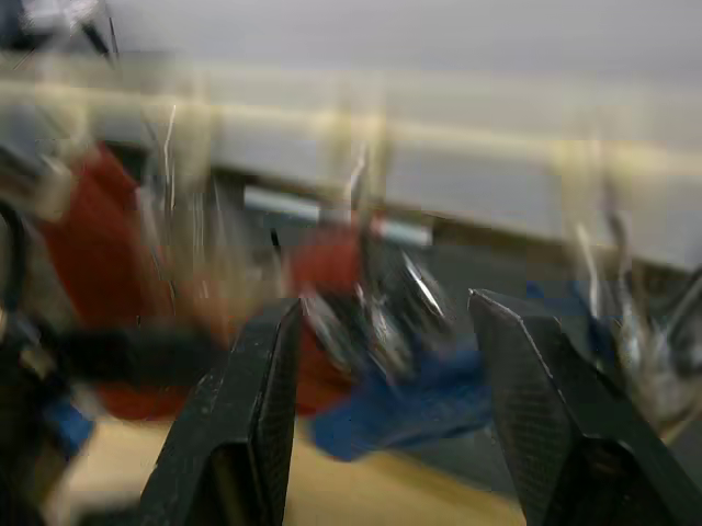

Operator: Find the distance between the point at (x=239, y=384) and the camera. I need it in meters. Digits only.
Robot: 0.066
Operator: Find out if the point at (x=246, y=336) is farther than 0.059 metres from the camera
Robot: yes
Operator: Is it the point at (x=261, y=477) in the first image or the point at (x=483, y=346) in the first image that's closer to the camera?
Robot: point at (x=261, y=477) in the first image
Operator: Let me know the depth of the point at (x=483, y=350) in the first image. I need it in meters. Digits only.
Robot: 0.093
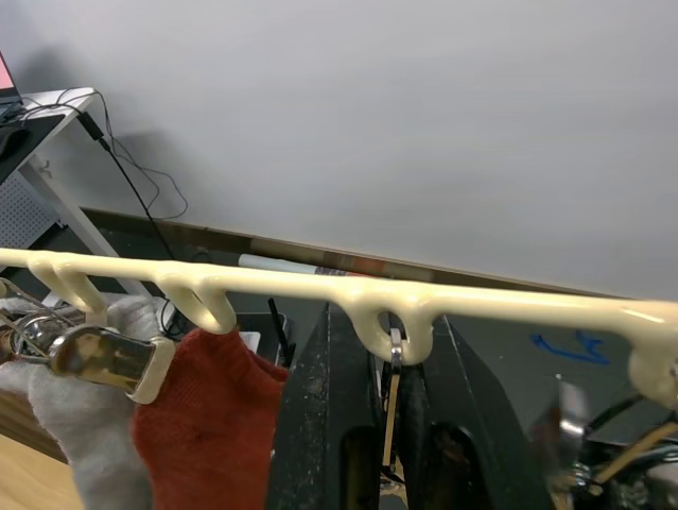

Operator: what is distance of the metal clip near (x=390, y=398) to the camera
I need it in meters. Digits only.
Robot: 0.072
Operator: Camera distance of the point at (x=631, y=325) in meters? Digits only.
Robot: 0.060
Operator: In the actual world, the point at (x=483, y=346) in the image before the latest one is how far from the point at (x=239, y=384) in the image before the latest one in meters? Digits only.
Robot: 0.054
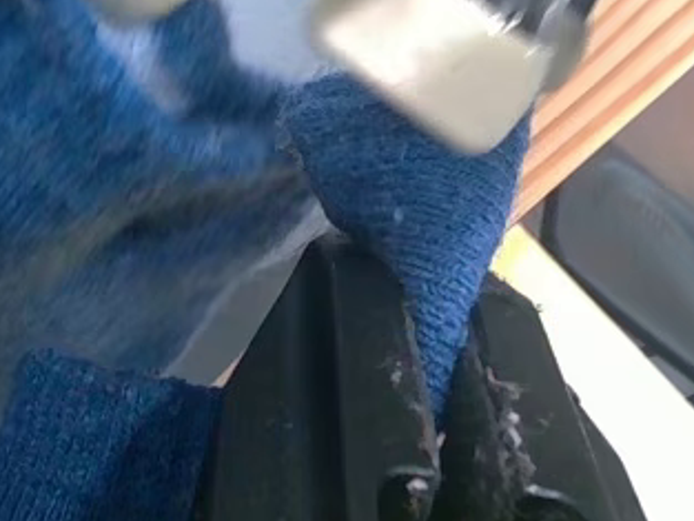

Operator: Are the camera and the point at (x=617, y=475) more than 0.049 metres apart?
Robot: yes
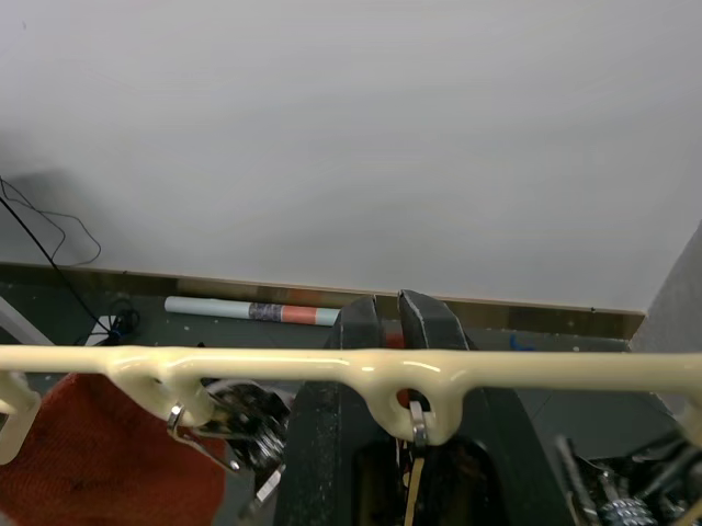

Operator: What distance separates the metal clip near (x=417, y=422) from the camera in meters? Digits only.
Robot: 0.062
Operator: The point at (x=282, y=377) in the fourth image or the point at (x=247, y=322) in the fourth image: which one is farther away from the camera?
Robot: point at (x=247, y=322) in the fourth image
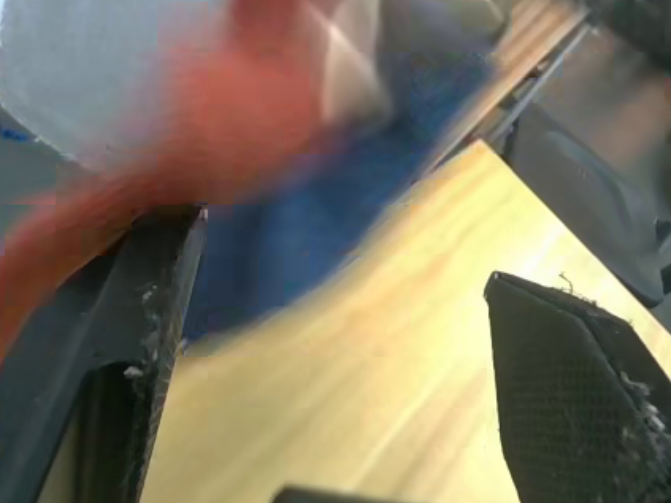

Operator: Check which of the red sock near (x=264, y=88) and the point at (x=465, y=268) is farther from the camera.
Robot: point at (x=465, y=268)
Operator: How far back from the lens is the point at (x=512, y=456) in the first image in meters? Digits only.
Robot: 0.076
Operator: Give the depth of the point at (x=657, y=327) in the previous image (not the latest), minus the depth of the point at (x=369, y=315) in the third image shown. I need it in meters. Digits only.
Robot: 0.788
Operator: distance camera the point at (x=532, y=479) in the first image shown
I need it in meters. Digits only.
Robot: 0.070
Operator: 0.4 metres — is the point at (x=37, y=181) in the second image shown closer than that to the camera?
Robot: no
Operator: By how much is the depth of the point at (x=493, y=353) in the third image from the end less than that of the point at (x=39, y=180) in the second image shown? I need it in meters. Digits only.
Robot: 0.831
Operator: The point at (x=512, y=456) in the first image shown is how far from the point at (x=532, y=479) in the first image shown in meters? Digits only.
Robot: 0.006
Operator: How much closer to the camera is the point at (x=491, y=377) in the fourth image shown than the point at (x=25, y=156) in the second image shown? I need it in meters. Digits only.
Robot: 0.751
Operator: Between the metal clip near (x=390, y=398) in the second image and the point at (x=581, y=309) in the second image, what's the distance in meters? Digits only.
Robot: 0.034
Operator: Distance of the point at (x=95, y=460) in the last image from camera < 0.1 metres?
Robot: yes
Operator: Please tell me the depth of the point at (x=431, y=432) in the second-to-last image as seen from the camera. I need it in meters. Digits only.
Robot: 0.062
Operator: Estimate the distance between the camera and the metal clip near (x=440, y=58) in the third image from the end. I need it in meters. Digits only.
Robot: 0.075
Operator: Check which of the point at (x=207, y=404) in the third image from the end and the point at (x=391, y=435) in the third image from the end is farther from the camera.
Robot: point at (x=207, y=404) in the third image from the end
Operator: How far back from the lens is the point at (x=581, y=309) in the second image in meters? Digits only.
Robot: 0.061
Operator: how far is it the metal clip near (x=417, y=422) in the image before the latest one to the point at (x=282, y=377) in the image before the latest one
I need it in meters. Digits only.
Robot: 0.021
